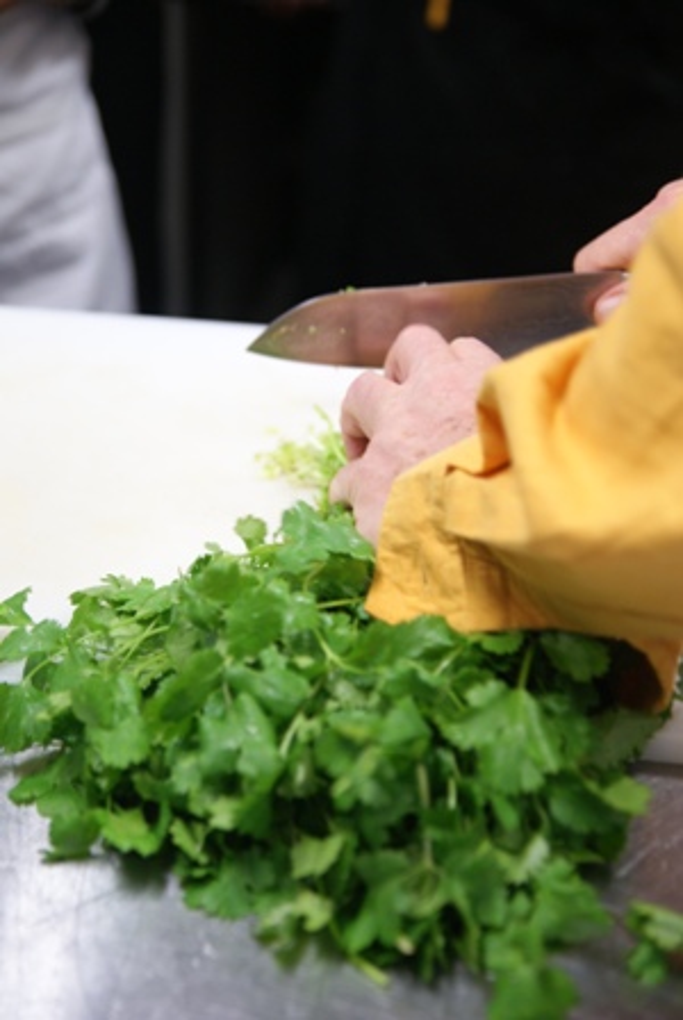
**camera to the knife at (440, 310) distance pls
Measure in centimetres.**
Roughly 119.0cm.

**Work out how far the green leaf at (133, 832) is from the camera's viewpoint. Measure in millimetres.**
The depth is 910mm.

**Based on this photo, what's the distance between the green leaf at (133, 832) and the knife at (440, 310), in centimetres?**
About 40.6cm.

